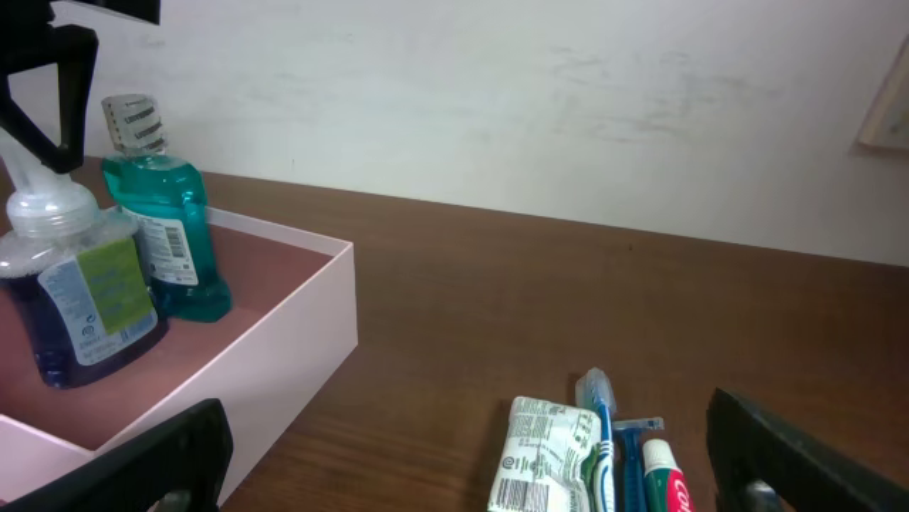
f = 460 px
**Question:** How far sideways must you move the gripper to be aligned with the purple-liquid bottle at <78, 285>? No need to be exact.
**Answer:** 23 cm left

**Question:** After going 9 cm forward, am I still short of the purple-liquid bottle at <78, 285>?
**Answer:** Yes

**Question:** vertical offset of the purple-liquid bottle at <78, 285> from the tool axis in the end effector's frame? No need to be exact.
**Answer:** 6 cm down

